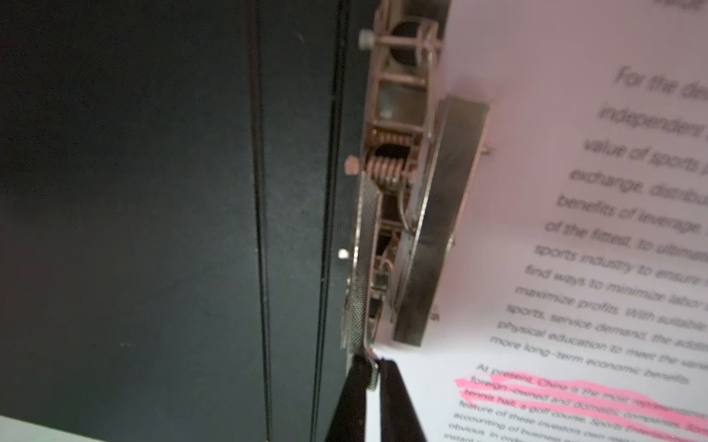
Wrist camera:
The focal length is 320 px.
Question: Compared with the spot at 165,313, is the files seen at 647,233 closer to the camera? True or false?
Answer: true

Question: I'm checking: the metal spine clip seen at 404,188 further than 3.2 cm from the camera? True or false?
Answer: true

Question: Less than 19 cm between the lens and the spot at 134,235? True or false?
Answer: true

